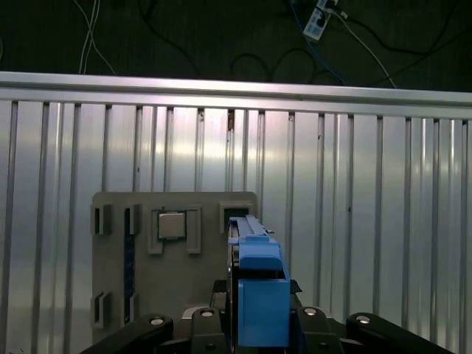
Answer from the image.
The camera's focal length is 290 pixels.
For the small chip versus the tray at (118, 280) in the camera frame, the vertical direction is up.
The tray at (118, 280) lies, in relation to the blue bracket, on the left side of it in the image.
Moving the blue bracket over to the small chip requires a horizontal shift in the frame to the left.
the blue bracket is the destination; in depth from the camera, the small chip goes closer
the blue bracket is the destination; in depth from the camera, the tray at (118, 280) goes closer
